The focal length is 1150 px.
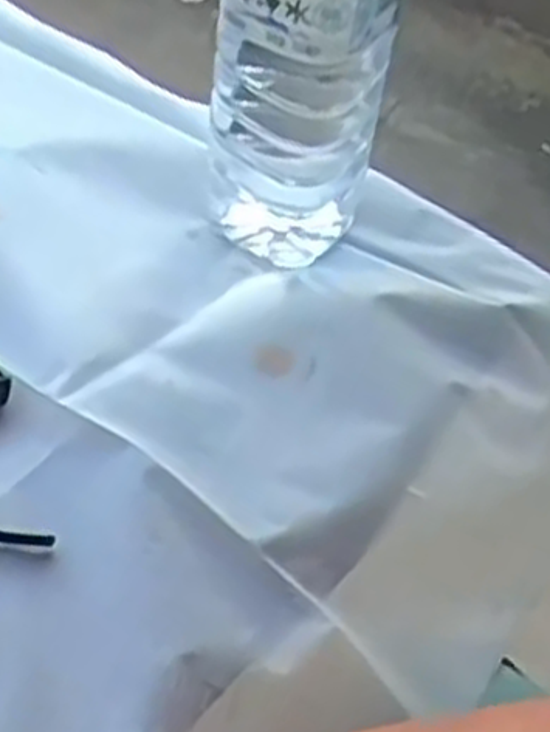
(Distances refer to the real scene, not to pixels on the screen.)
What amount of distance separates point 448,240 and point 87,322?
163 mm

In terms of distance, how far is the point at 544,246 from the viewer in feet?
5.153

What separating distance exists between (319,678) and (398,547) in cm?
6.1

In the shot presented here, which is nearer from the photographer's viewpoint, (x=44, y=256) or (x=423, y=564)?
(x=423, y=564)

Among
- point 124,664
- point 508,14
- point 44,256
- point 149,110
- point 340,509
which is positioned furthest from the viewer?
point 508,14

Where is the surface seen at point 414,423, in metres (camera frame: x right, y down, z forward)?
(0.051, 0.021, 0.429)

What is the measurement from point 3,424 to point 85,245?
9.6cm

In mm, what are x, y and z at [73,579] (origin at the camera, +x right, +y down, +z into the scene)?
(-64, 68, 364)

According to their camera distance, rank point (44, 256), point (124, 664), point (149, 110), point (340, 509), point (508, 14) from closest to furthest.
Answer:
1. point (124, 664)
2. point (340, 509)
3. point (44, 256)
4. point (149, 110)
5. point (508, 14)

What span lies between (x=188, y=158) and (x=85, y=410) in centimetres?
15.9

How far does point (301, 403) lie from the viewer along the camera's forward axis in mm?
431

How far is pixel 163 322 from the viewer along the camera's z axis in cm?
45.9

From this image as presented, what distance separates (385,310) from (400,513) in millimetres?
92

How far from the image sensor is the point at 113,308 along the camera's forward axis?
0.458 meters

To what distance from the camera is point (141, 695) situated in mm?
342

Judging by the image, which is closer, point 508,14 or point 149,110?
point 149,110

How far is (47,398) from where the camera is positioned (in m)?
0.410

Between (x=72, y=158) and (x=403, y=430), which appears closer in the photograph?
(x=403, y=430)

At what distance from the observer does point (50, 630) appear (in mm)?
353

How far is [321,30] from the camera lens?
409mm

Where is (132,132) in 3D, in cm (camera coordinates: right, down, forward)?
(-6.7, -11.0, 53.7)

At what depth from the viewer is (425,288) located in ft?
1.569
